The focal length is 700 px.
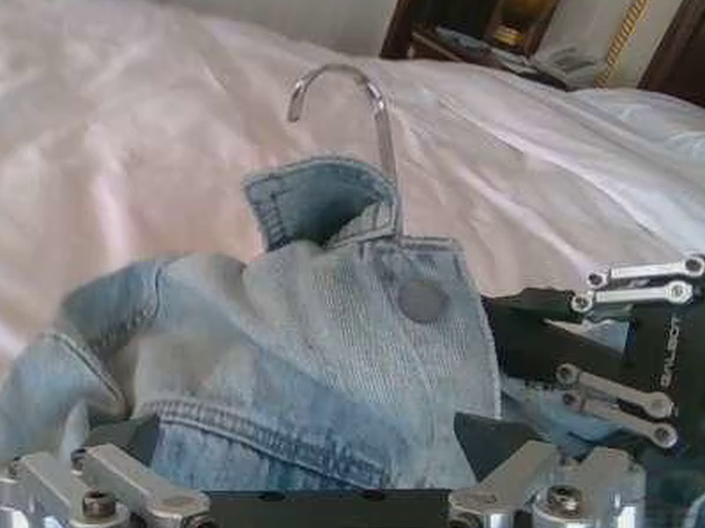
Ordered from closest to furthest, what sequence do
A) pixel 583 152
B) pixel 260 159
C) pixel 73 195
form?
pixel 73 195 → pixel 260 159 → pixel 583 152

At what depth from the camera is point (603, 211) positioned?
1083 mm

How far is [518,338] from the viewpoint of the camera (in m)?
0.381

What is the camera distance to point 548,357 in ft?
1.197

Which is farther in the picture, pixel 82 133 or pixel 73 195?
pixel 82 133

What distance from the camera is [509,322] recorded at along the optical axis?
1.264 ft

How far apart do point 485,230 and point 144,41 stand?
64.6cm

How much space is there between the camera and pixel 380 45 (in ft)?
12.953

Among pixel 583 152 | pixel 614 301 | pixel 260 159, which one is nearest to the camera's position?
pixel 614 301

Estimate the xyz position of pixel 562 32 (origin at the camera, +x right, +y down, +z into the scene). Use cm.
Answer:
(80.1, -89.1, 278.9)

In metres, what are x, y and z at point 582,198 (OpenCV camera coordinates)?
(0.345, -0.099, 1.101)

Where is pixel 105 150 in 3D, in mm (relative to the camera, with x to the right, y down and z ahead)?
(-263, -121, 718)

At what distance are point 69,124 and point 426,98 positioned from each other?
936 mm

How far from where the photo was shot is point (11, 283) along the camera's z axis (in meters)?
0.460

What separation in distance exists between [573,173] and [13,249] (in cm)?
95.4

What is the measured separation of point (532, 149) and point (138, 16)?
29.94 inches

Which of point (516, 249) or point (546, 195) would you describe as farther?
point (546, 195)

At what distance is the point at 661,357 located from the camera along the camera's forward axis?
33.0 cm

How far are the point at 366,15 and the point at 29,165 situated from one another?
3455 mm

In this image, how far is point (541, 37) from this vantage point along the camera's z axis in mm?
2796

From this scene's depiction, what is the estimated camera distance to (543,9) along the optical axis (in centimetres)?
262.6

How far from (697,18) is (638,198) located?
55.63 inches

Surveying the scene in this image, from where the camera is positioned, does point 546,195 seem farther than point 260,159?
Yes
